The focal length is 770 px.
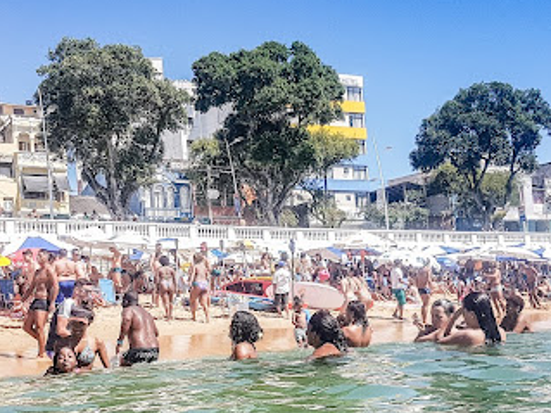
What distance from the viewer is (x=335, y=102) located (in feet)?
145

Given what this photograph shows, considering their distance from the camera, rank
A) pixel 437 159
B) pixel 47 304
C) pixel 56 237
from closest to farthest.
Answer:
pixel 47 304, pixel 56 237, pixel 437 159

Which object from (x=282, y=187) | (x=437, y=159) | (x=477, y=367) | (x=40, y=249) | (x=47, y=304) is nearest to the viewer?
(x=477, y=367)

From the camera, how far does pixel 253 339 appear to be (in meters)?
10.2

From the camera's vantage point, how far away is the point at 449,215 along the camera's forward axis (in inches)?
2284

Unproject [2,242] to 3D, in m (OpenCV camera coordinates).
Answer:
(-7.82, 1.04, 21.97)

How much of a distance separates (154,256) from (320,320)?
15.3 m

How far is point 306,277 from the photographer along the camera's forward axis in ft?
86.6

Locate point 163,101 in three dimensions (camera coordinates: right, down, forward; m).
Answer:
(-5.23, -4.87, 36.21)

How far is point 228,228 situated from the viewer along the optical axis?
108ft

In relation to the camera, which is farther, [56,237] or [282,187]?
[282,187]

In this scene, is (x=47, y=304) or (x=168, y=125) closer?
(x=47, y=304)

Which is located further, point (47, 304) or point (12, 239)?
point (12, 239)

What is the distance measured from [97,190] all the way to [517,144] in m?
30.3

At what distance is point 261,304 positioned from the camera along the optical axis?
20.7 metres

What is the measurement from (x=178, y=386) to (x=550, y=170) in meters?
75.9

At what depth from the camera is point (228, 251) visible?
30.8 meters

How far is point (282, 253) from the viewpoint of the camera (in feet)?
101

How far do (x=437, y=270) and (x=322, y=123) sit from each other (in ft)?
39.9

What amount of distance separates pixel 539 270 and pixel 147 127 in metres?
20.2

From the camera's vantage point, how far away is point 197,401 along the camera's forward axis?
6.87 meters

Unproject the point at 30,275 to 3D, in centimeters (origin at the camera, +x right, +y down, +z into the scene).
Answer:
(-591, 167, 1844)

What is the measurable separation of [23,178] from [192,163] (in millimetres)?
12065
